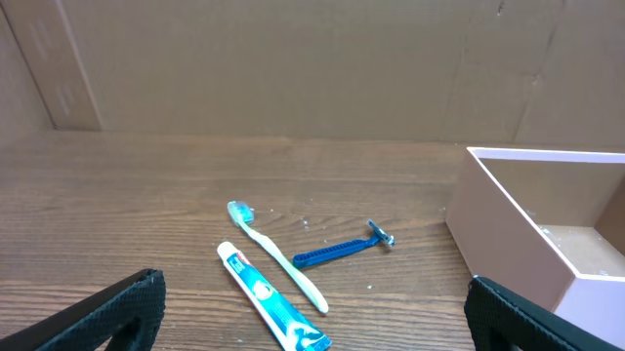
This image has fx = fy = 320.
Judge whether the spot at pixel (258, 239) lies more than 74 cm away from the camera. Nope
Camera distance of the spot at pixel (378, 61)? Close to 54.5 cm.
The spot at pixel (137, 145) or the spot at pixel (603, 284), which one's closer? It looks like the spot at pixel (603, 284) is nearer.
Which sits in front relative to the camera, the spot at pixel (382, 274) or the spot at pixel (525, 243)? The spot at pixel (525, 243), I think.
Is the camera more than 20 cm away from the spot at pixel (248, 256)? Yep
